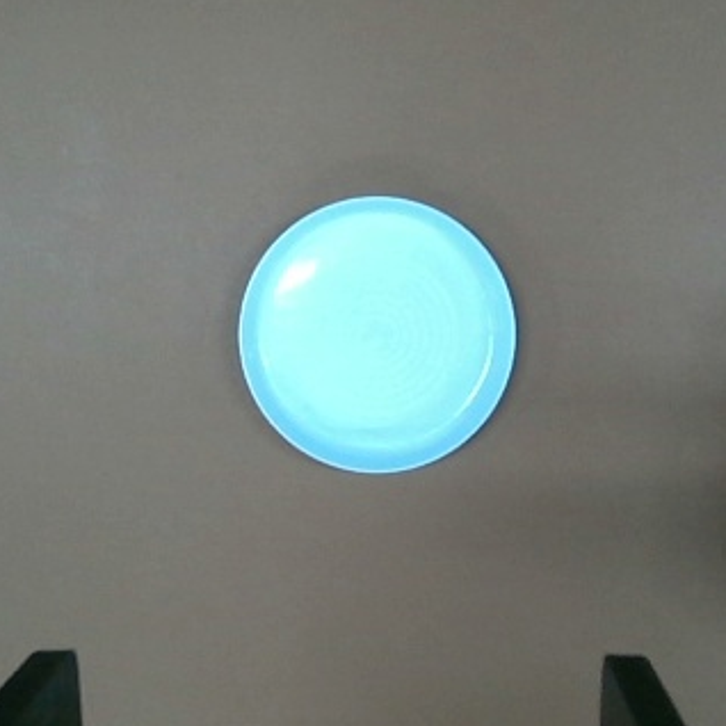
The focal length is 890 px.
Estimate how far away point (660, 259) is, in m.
0.61
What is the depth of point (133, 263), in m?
0.61
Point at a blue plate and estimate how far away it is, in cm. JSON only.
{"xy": [375, 309], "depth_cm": 60.7}
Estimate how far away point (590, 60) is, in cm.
59.9
